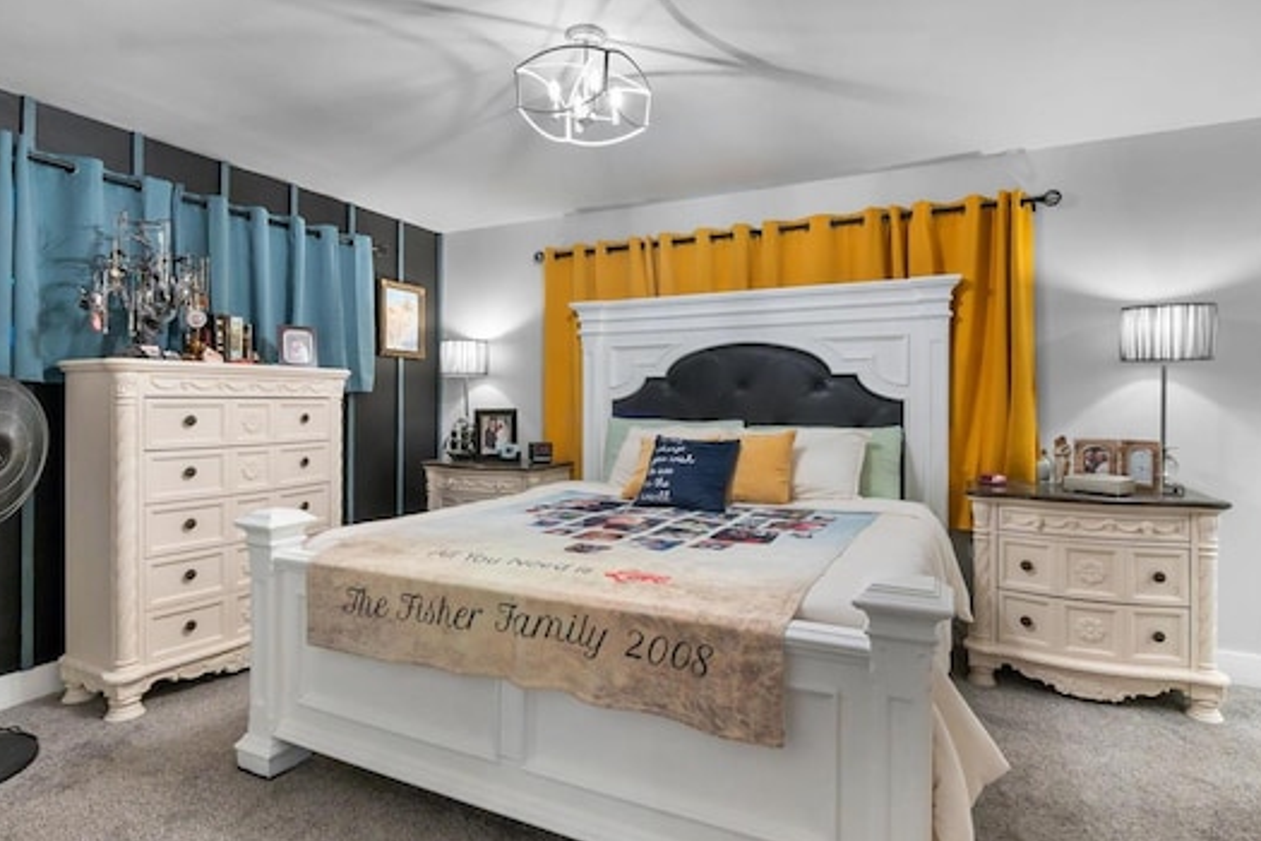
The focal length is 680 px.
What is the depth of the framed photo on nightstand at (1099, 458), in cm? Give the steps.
Edge pixels: (1073, 456), (1120, 456)
Physical size: about 20.8 cm
Size in pixels = 1120 - 1073 = 47 px
Distance from the camera = focal length * physical size / size in pixels = 680 * 20.8 / 47 = 300.9 cm
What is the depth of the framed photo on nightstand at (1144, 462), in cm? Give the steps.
Edge pixels: (1141, 439), (1141, 488)
Physical size: about 20.4 cm
Size in pixels = 488 - 439 = 49 px
Distance from the camera = focal length * physical size / size in pixels = 680 * 20.4 / 49 = 283.1 cm
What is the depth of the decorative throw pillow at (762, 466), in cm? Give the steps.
Edge pixels: (763, 430), (763, 504)
Physical size: about 32.6 cm
Size in pixels = 504 - 430 = 74 px
Distance from the camera = focal length * physical size / size in pixels = 680 * 32.6 / 74 = 299.6 cm
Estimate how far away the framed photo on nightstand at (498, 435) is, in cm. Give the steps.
Edge pixels: (496, 408), (496, 457)
Physical size: about 31.4 cm
Size in pixels = 457 - 408 = 49 px
Distance from the camera = focal length * physical size / size in pixels = 680 * 31.4 / 49 = 435.8 cm
